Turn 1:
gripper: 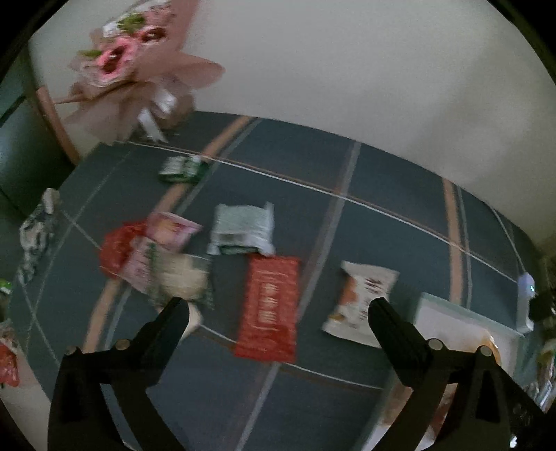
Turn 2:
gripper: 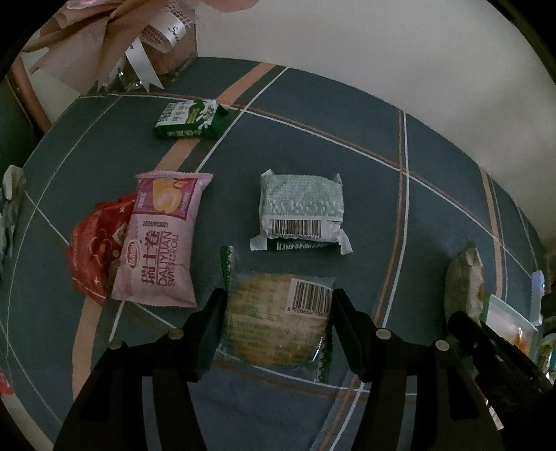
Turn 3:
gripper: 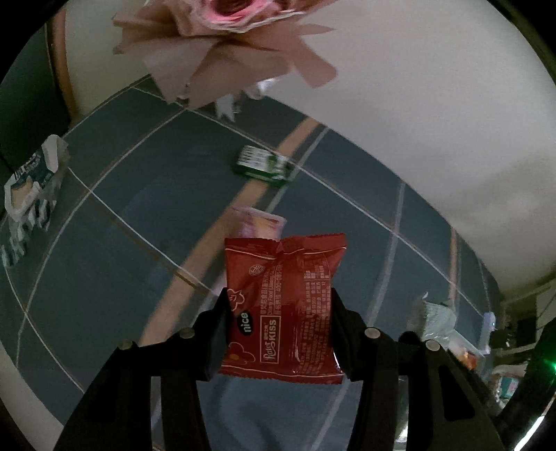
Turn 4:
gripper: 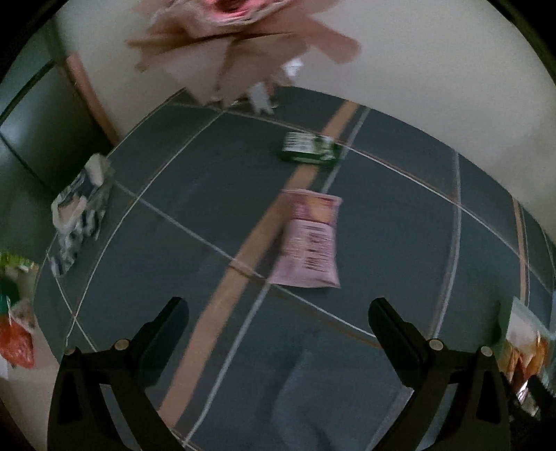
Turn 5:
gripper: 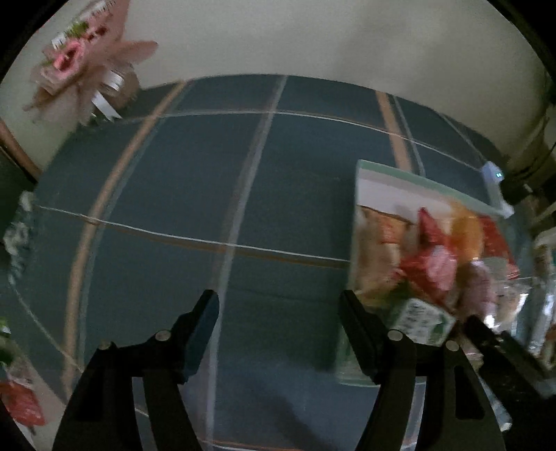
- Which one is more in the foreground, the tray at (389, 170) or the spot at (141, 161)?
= tray at (389, 170)
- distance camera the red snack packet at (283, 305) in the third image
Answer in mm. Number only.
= 97
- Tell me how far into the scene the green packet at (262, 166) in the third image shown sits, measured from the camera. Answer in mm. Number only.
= 275
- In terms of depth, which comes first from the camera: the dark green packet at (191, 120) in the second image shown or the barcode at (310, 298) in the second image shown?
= barcode
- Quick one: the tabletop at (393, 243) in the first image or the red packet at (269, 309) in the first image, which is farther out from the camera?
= tabletop
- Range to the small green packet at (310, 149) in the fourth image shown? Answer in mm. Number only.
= 257
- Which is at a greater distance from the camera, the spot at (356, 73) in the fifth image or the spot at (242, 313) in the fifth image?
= spot at (356, 73) in the fifth image
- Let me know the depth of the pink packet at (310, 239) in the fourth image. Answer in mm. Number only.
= 195
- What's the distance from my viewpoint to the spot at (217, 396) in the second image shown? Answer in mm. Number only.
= 122
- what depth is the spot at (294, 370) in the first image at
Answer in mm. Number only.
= 186
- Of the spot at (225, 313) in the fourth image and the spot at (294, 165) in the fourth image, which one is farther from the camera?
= spot at (294, 165) in the fourth image
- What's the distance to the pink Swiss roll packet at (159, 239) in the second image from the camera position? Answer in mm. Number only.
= 124
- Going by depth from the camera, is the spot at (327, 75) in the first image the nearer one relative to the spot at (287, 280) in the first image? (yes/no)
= No
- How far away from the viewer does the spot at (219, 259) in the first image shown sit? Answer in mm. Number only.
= 245
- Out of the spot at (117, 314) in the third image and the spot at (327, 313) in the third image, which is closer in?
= spot at (327, 313) in the third image
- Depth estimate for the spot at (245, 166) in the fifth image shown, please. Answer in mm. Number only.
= 258
